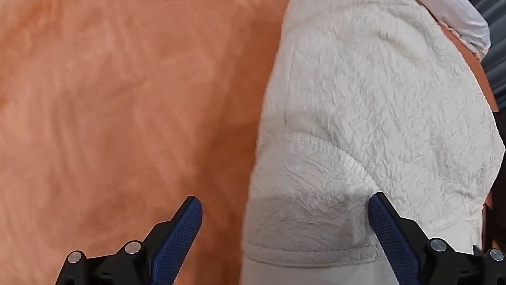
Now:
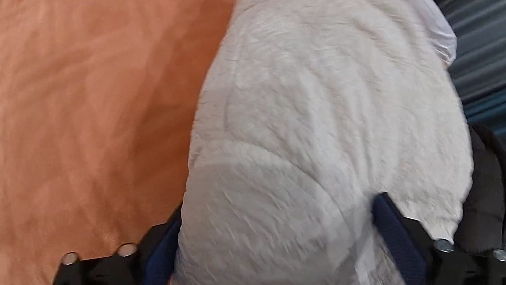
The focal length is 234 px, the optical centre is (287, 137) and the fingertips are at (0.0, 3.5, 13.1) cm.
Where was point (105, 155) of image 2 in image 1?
[189, 152]
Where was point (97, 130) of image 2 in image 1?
[180, 133]
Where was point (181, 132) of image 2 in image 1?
[250, 131]
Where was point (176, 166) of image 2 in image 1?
[248, 156]
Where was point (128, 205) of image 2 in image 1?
[210, 189]
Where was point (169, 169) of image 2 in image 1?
[242, 159]
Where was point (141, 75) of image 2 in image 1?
[212, 87]
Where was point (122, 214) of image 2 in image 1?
[206, 197]
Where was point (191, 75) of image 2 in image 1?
[254, 84]
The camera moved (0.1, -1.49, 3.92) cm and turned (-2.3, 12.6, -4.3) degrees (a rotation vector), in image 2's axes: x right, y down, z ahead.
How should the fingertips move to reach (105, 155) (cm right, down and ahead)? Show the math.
Same point in image 1: (189, 152)
Lens distortion: too large to triangulate
Depth ≈ 11.7 cm
Right of the camera ≈ -11.7 cm
Down from the camera ≈ 1.2 cm
From the fingertips = (right, down, depth) - fingertips = (-11.7, 1.2, 11.7) - (0.0, 3.5, 13.1) = (-11.7, -2.3, -1.4) cm
Between the fingers? no
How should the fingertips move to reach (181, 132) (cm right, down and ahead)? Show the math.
Same point in image 1: (250, 131)
Lens distortion: small
Corrected for the turn = (250, 131) rotated by (2.3, -12.6, 4.3) degrees = (195, 116)
Shift in y = 116 - 132 = -16 px
Pixels from centre = 116 - 137 = -21 px
Depth = (focal length × move down - pixels from centre × move ahead) / shift = (234 × (-1.49) - (-21) × 3.92) / (-16) = (-348.66 - (-82.32)) / (-16) = -266.34 / (-16) = 16.6 cm
Right of the camera ≈ -8.2 cm
Down from the camera ≈ -0.3 cm
From the fingertips = (right, down, depth) - fingertips = (-8.2, -0.3, 16.6) - (0.0, 3.5, 13.1) = (-8.2, -3.8, 3.5) cm
Between the fingers? no
